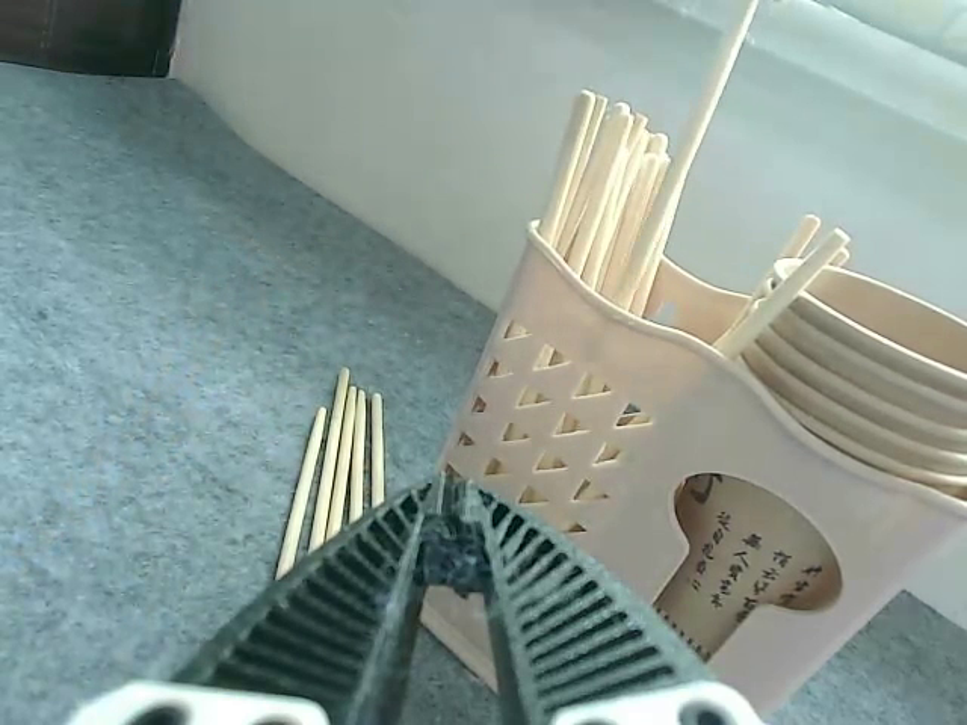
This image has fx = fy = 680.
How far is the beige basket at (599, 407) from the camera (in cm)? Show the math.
Real size ≈ 13.5 cm
Opposite edges: (503, 309), (881, 606)
Apparent size = √((881 − 503)² + (606 − 309)²) = 481 px
Distance = focal length × real size ÷ apparent size = 680 × 13.5 ÷ 481 = 19.1 cm
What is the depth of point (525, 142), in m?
0.504
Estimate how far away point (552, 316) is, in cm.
20.8
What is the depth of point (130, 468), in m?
0.276
